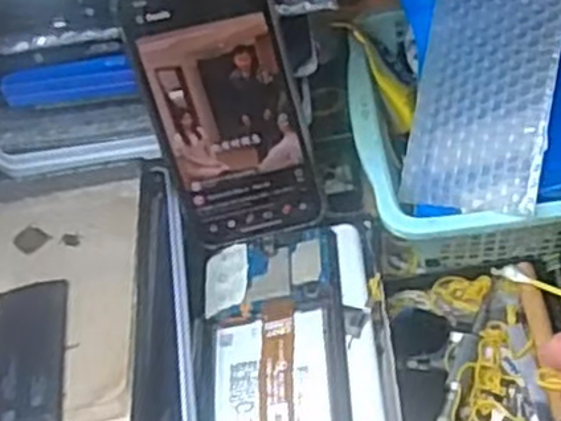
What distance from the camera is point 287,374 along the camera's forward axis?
44.0 centimetres

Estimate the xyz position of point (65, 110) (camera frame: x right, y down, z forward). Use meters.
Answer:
(-0.114, -0.056, 0.512)

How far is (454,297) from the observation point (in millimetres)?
484

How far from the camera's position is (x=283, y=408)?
1.409 ft

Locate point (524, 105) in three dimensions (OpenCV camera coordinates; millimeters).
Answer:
(125, -54, 429)

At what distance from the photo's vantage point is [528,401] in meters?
0.438

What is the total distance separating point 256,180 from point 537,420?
0.197m

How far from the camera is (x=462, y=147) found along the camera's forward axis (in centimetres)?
45.2

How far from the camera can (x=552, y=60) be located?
1.382 feet

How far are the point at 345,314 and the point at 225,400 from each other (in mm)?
72

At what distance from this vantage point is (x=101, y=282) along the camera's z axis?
443 millimetres

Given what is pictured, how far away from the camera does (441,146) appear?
462mm

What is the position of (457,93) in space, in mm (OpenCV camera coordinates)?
(96, -64, 459)

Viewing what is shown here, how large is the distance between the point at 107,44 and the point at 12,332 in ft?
0.486

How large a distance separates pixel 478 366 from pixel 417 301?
0.181ft

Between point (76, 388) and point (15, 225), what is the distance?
10.5 cm

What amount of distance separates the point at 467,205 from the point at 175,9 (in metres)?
0.177

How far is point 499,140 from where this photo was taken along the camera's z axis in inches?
17.17

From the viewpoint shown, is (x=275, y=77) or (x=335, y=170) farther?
(x=335, y=170)
